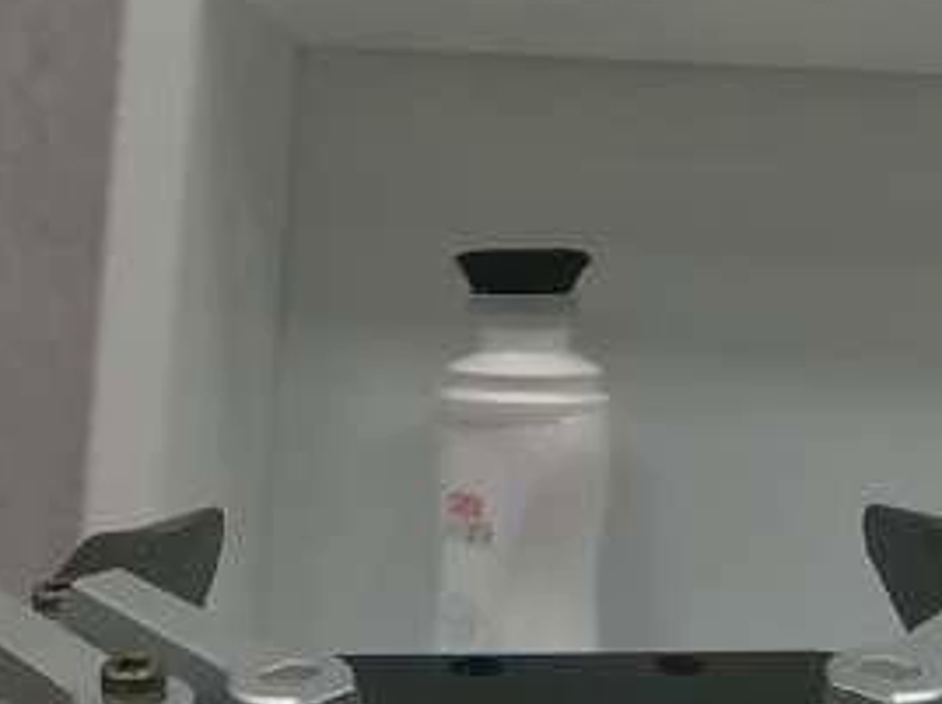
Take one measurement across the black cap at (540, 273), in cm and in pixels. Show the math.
True size ≈ 2.9 cm
Edges: (463, 273), (583, 273)
Size in pixels = 583 − 463 = 120 px
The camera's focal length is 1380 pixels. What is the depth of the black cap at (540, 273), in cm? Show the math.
Distance from the camera = focal length × true size ÷ size in pixels = 1380 × 2.9 ÷ 120 = 33.4 cm
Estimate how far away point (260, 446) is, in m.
0.381
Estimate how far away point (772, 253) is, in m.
0.386
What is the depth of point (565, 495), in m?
0.319
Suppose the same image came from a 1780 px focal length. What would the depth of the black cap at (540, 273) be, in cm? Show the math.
Distance from the camera = focal length × true size ÷ size in pixels = 1780 × 2.9 ÷ 120 = 43.0 cm
